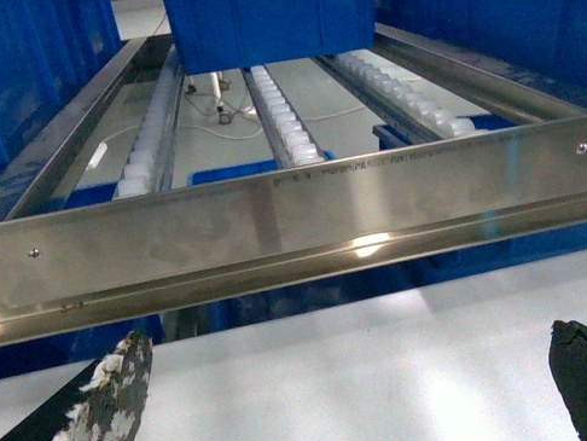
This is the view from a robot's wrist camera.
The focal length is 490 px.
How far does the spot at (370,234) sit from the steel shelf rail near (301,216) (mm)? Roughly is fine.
59

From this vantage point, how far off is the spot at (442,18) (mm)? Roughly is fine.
716

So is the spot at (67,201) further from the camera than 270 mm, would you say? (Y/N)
Y

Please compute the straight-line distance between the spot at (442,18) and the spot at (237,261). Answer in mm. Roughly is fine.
549

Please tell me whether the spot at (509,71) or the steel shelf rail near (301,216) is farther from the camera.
spot at (509,71)

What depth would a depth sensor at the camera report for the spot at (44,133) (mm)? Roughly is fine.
496

